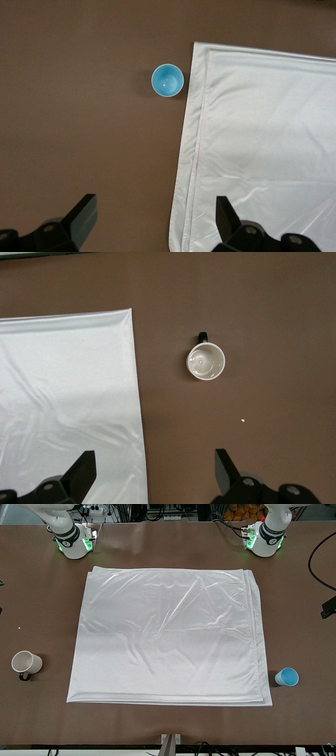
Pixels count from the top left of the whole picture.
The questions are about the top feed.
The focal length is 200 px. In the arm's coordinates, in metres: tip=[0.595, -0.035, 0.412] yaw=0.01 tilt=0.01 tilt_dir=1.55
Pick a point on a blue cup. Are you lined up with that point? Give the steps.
Blue cup: pixel (167, 81)
Where the gripper would land: (166, 138)
Offset right in the image ≈ 0.007 m
Offset up in the image ≈ 0.160 m
Image right, in the arm's axes = (cos(yaw), sin(yaw)) = (cos(0.01), sin(0.01)) = (1.000, 0.010)
Image up, in the arm's axes = (-sin(yaw), cos(yaw)) = (-0.010, 1.000)
Move = offset right × image right + offset up × image up = 0.007 × (1.000, 0.010) + 0.160 × (-0.010, 1.000) = (0.005, 0.160) m
New position = tip + move = (0.595, -0.035) + (0.005, 0.160) = (0.600, 0.125) m
Length of the move = √(0.005² + 0.160²) = 0.160 m
Lined up (within 0.02 m)? 0.160 ≥ 0.02, so no
